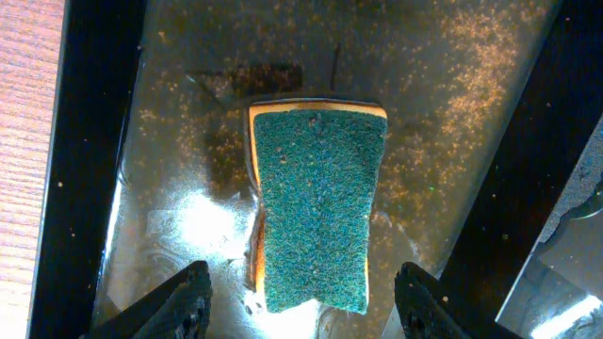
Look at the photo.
What's the distance from my viewpoint to the spot at pixel 238,117?
Answer: Its depth is about 5.5 inches.
Which is farther from the spot the photo was taken from, the spot at pixel 250,262 or the spot at pixel 350,214?
Answer: The spot at pixel 250,262, it's more distant.
is the spot at pixel 388,87 closer than 8.2 inches to the camera
Answer: Yes.
Which one is closer up, the spot at pixel 284,283 or the spot at pixel 401,314?
Answer: Closer: the spot at pixel 401,314
If I'm looking through this camera, how far away is the spot at pixel 586,67?
Answer: Estimated at 5.2 inches.
